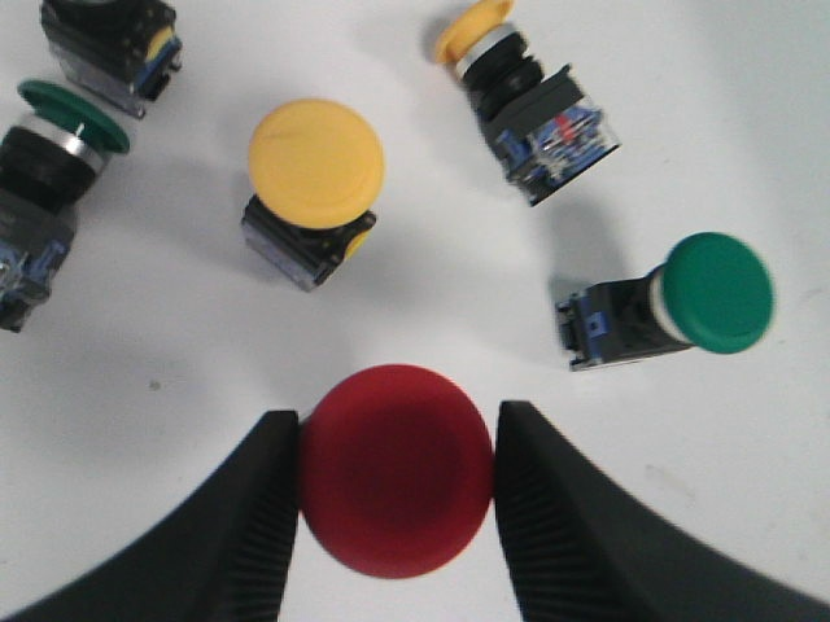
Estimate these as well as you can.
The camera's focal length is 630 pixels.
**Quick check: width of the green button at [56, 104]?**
1.2 centimetres

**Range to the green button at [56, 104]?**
21.0 centimetres

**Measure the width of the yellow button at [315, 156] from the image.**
3.8 centimetres

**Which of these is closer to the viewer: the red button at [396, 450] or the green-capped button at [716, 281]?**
The red button

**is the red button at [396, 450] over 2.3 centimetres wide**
Yes

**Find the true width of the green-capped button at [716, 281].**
3.6 centimetres

